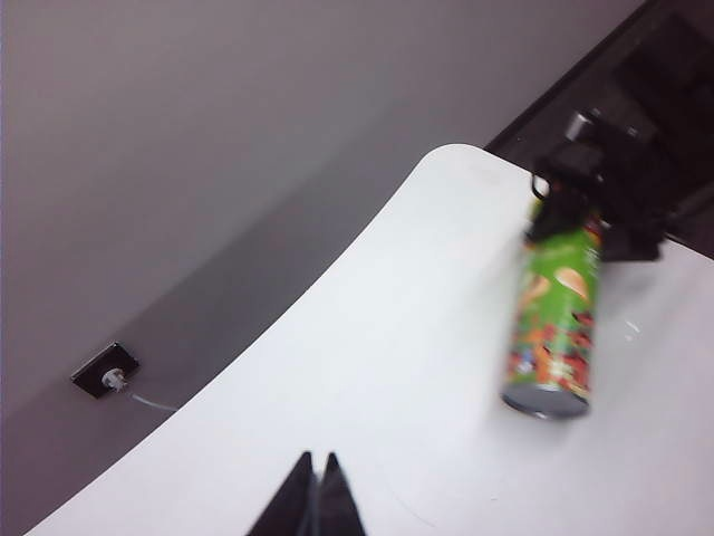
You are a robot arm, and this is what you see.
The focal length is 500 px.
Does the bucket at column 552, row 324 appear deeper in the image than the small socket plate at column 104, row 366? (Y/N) N.
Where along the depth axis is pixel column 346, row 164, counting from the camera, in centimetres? Roughly 106.6 centimetres.
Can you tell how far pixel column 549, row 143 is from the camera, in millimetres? I'd estimate 1633 millimetres.
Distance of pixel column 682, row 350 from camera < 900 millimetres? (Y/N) Y.
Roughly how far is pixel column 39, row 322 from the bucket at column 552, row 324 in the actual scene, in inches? That's roughly 27.6 inches.
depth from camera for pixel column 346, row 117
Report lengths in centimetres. Somewhere near 99.0 centimetres.
